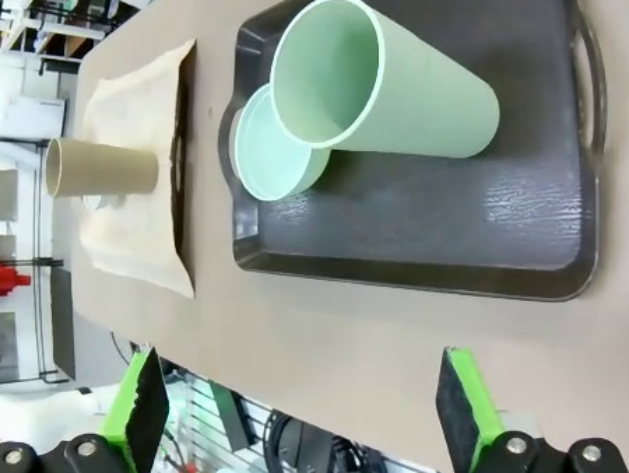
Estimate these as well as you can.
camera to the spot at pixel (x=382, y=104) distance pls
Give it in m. 0.250 m
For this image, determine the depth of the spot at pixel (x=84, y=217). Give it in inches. 37.2 in
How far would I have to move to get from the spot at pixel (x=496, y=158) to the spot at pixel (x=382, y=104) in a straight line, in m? 0.156 m
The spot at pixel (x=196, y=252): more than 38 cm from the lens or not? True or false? true
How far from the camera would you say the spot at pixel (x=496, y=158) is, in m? 0.366 m
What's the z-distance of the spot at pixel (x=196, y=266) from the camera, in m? 0.672 m
